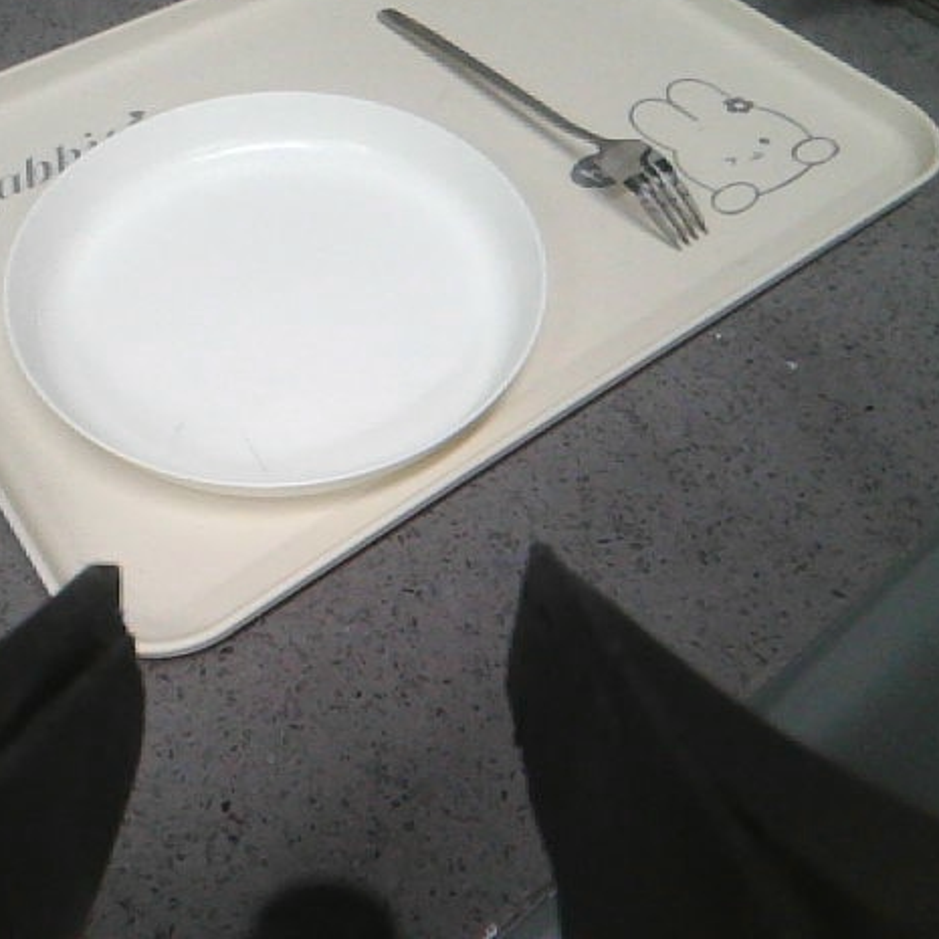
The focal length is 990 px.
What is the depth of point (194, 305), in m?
0.350
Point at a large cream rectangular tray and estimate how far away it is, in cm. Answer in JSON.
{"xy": [798, 150], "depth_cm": 39.7}
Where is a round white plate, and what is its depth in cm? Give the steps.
Location: (277, 291)
Endpoints: (7, 293), (544, 293)
Span in the image = 544 - 7 = 537 px
Physical span: about 18.1 cm
Distance from the camera = focal length * physical span / span in the image = 990 * 18.1 / 537 = 33.4 cm
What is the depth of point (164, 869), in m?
0.246
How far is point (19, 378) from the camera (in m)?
0.335
